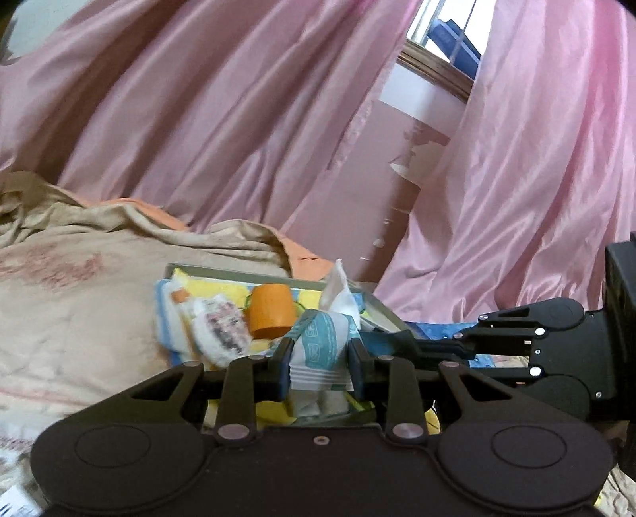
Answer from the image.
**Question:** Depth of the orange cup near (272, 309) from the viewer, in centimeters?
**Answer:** 26.1

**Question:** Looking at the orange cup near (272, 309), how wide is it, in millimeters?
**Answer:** 46

